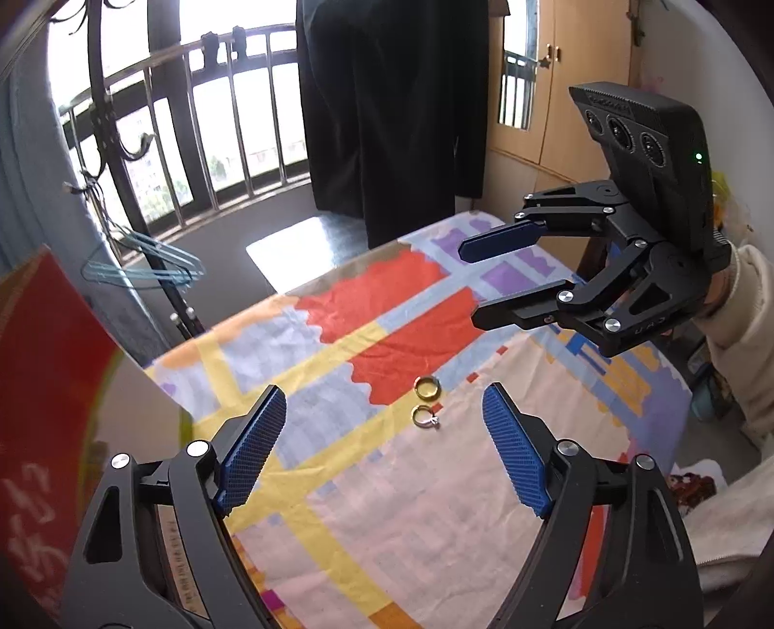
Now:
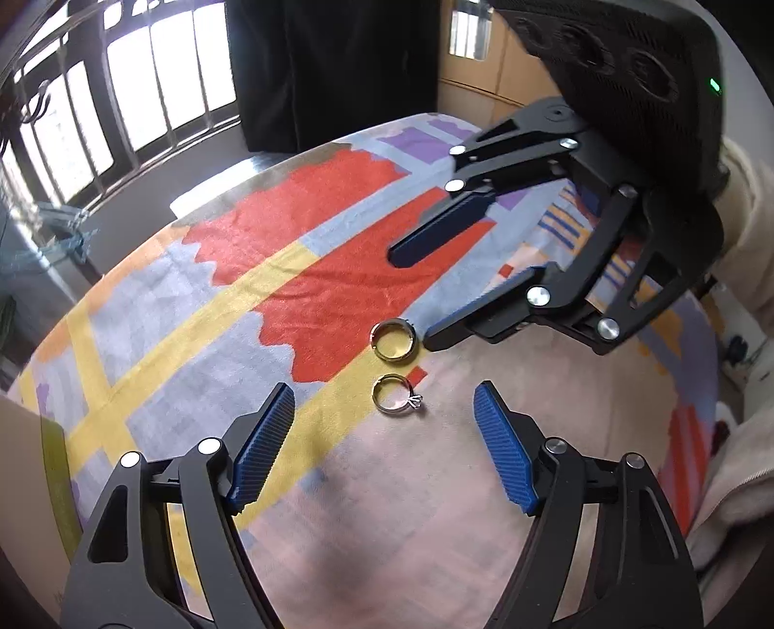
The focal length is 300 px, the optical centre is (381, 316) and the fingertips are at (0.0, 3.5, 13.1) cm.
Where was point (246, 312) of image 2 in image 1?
[344, 362]
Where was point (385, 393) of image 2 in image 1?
[419, 414]
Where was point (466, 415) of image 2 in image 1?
[462, 432]
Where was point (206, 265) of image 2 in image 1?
[314, 328]
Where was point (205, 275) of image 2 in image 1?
[314, 334]
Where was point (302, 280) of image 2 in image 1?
[377, 347]
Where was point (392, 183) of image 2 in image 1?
[438, 282]
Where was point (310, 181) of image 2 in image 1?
[382, 275]
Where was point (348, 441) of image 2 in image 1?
[396, 438]
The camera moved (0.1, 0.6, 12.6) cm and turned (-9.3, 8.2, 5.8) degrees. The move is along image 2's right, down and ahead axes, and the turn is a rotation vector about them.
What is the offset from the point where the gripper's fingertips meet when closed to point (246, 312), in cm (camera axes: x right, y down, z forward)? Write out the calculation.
In image 1: (344, 362)
Lens distortion: too large to triangulate
Depth by eye ≈ 15.8 cm
Right of the camera ≈ -7.7 cm
Down from the camera ≈ -0.2 cm
Offset = (right, down, depth) − fingertips = (-7.7, -0.2, 15.8) − (0.0, 3.5, 13.1) = (-7.7, -3.7, 2.7) cm
Between the fingers? no
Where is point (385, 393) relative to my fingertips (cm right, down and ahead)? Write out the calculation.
In image 1: (419, 414)
Lens distortion: too large to triangulate
Depth by eye ≈ 14.1 cm
Right of the camera = (x − centre x) × depth ÷ focal length = (385 − 381) × 14.1 ÷ 300 = 0.2 cm
Down from the camera = (y − centre y) × depth ÷ focal length = (393 − 316) × 14.1 ÷ 300 = 3.6 cm
Offset = (right, down, depth) − fingertips = (0.2, 3.6, 14.1) − (0.0, 3.5, 13.1) = (0.2, 0.1, 1.0) cm
Between the fingers? maybe
